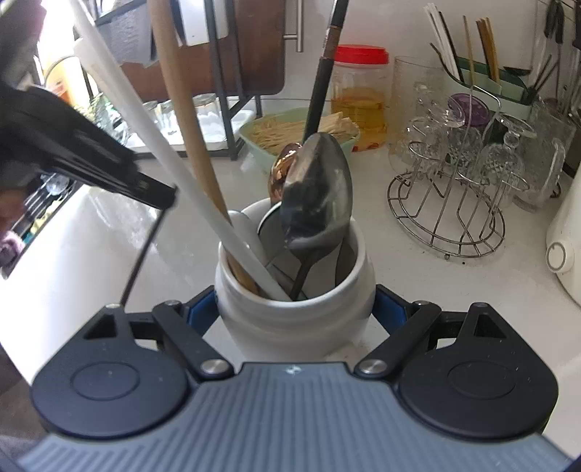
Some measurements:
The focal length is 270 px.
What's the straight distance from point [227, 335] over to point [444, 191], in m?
0.325 m.

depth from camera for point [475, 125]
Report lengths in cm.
24.3 cm.

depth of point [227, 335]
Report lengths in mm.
211 mm.

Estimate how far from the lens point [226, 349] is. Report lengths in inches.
7.9 in.

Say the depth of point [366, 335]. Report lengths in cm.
20.0 cm.

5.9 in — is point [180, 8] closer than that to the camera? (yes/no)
No.

